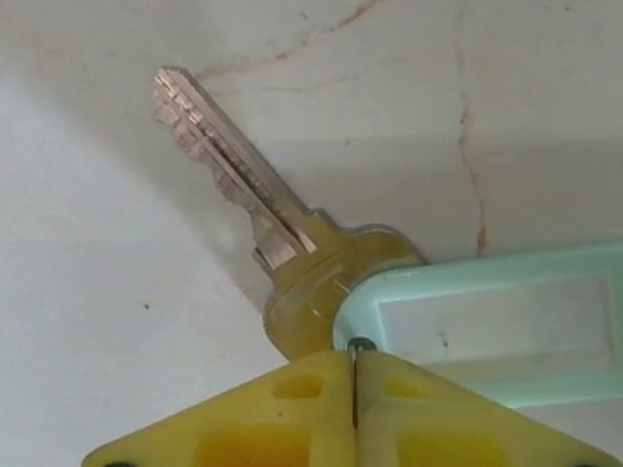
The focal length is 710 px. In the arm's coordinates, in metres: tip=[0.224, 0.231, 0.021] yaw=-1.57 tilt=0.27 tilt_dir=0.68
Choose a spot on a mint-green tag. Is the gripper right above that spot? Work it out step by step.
Mint-green tag: at (537, 319)
Where the gripper would land: (362, 364)
Offset right in the image ≈ 0.023 m
Offset up in the image ≈ 0.008 m
Image right, in the arm's axes = (cos(yaw), sin(yaw)) = (cos(-1.57), sin(-1.57)) = (0.001, -1.000)
Image up, in the arm's axes = (-sin(yaw), cos(yaw)) = (1.000, 0.001)
Move = offset right · image right + offset up · image up = 0.023 · (0.001, -1.000) + 0.008 · (1.000, 0.001) = (0.008, -0.023) m
Goal = tip + move = (0.224, 0.231) + (0.008, -0.023) = (0.232, 0.208) m
Distance to move = √(0.008² + (-0.023)²) = 0.024 m
Lined up (within 0.02 m)? 0.024 ≥ 0.02, so no
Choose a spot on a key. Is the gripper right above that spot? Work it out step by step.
Key: at (235, 176)
Where the gripper would land: (362, 364)
Offset right in the image ≈ -0.019 m
Offset up in the image ≈ 0.026 m
Image right, in the arm's axes = (cos(yaw), sin(yaw)) = (cos(-1.57), sin(-1.57)) = (0.001, -1.000)
Image up, in the arm's axes = (-sin(yaw), cos(yaw)) = (1.000, 0.001)
Move = offset right · image right + offset up · image up = -0.019 · (0.001, -1.000) + 0.026 · (1.000, 0.001) = (0.026, 0.019) m
Goal = tip + move = (0.224, 0.231) + (0.026, 0.019) = (0.250, 0.250) m
Distance to move = √(0.026² + 0.019²) = 0.032 m
Lined up (within 0.02 m)? 0.032 ≥ 0.02, so no
